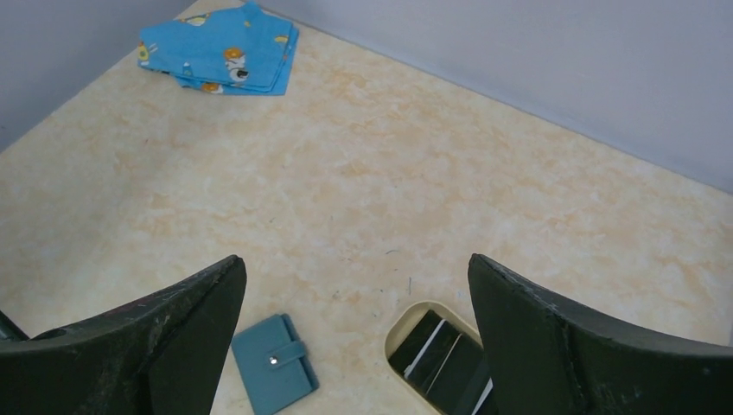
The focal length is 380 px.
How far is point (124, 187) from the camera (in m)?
0.607
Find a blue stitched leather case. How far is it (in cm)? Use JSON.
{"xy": [268, 347], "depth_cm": 46.0}
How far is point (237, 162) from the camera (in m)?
0.619
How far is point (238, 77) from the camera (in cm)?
70.4
